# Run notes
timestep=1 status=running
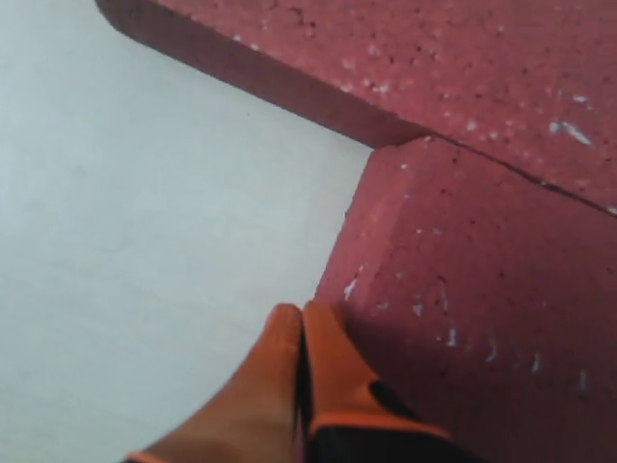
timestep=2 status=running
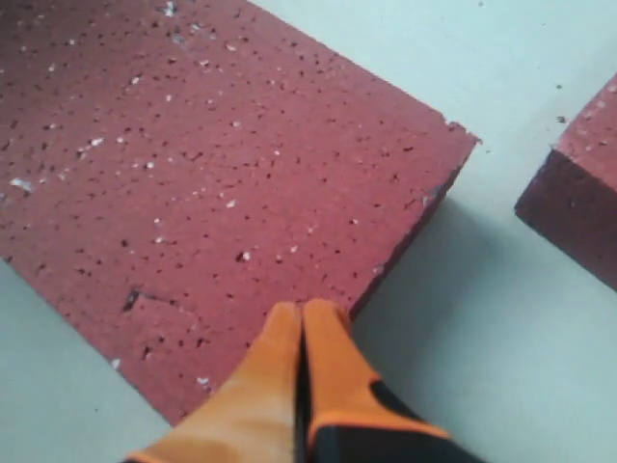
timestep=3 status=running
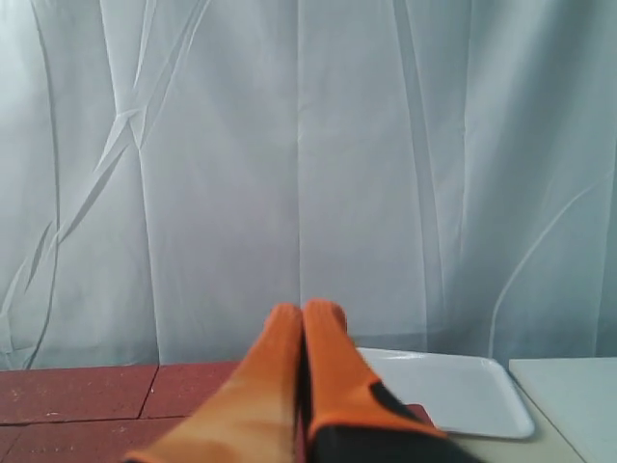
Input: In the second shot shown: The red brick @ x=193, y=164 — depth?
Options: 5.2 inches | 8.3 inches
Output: 5.2 inches
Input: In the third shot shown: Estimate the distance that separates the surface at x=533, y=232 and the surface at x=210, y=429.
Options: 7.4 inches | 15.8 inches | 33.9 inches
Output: 33.9 inches
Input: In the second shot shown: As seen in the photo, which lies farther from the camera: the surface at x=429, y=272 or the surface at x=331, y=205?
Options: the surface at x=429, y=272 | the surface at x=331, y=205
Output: the surface at x=429, y=272
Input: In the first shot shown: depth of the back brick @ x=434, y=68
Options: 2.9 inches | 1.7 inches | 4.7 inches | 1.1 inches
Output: 4.7 inches
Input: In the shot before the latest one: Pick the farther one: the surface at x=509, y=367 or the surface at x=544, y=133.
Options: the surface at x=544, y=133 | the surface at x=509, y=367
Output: the surface at x=544, y=133
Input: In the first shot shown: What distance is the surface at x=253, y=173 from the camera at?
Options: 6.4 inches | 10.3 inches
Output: 6.4 inches
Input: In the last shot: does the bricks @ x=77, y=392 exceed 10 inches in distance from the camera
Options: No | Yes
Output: Yes
